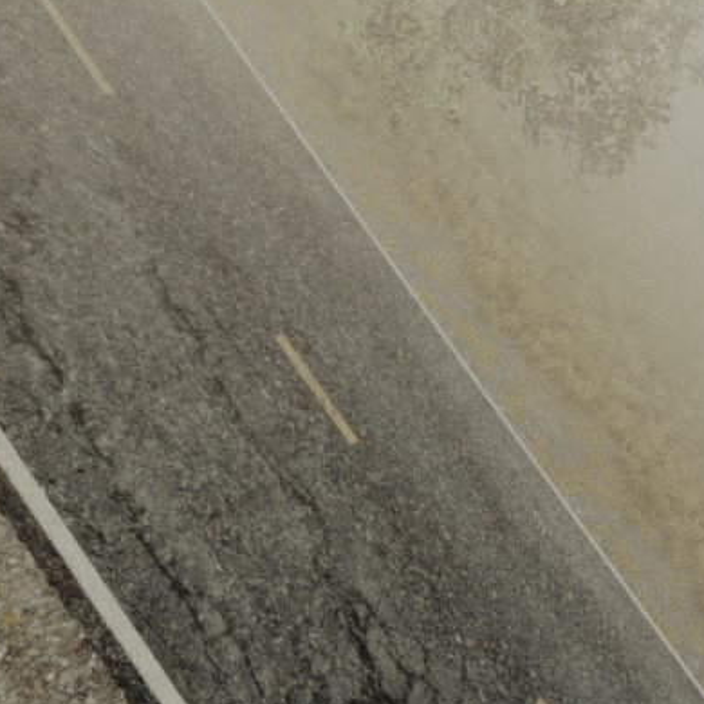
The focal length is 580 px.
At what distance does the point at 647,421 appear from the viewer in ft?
47.4

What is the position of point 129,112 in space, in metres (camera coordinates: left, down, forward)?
(3.08, -3.22, 8.58)

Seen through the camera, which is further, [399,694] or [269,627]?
[399,694]

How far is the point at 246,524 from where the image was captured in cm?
599

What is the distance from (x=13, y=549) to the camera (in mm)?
4799

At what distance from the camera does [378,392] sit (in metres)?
8.42

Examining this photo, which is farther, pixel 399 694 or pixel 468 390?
pixel 468 390

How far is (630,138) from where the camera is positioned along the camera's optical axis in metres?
14.3

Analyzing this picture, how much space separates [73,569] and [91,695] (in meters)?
1.07

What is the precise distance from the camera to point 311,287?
8.85 metres

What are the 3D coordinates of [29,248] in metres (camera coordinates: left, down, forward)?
(3.45, -1.06, 6.44)

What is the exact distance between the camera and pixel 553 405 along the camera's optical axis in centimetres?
1190

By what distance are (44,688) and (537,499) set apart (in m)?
7.57

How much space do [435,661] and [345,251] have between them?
6504mm

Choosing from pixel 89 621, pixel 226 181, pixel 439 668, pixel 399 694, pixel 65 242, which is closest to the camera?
pixel 89 621

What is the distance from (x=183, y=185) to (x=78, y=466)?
451 cm

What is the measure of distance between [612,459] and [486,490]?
16.3 feet

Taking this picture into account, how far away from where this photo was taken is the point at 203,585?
17.6 ft

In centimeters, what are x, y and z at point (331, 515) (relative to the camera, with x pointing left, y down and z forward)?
(24, 196, 667)

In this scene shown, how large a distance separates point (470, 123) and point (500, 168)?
183 centimetres

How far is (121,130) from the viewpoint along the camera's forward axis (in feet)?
27.2

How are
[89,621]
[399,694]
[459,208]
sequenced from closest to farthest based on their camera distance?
[89,621] < [399,694] < [459,208]
